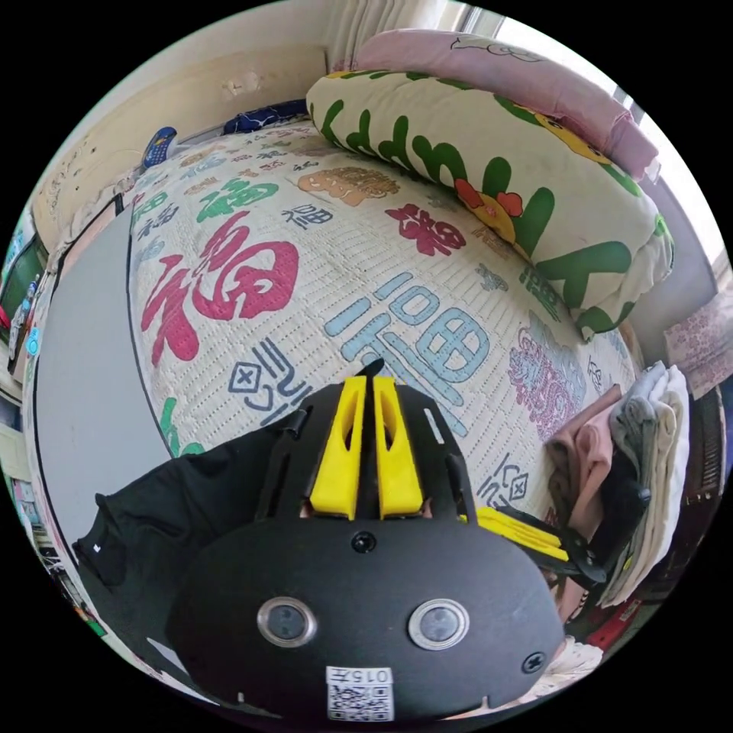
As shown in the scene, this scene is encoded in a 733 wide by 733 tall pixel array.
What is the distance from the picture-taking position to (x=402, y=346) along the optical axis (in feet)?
0.626

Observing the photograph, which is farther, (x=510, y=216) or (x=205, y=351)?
(x=510, y=216)

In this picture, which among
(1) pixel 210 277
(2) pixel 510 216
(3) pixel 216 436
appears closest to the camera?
(3) pixel 216 436

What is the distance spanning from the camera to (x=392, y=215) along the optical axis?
265 millimetres

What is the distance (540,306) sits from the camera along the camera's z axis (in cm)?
25.7

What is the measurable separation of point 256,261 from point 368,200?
0.208m

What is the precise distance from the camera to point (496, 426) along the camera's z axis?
0.179 meters

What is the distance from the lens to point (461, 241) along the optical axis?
10.67 inches

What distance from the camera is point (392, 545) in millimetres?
44

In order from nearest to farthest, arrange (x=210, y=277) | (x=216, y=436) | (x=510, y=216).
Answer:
(x=216, y=436)
(x=210, y=277)
(x=510, y=216)

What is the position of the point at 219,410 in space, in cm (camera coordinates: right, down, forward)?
(-12.0, 3.0, 14.6)

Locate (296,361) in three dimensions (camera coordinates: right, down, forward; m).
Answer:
(-0.060, -0.010, 0.171)

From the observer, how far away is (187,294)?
0.171 metres

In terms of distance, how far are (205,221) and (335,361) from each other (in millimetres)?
316

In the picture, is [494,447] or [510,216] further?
[510,216]

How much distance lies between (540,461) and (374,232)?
1.099 feet

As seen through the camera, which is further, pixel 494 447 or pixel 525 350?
pixel 525 350

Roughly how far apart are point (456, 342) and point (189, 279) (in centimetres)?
30.3

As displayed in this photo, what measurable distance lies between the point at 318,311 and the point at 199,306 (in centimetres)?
12.5

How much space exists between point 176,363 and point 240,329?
7.1 centimetres

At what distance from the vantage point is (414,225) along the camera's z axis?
0.864ft

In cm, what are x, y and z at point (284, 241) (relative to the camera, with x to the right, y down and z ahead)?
(-10.0, -15.5, 21.4)

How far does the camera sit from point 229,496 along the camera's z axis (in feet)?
0.394
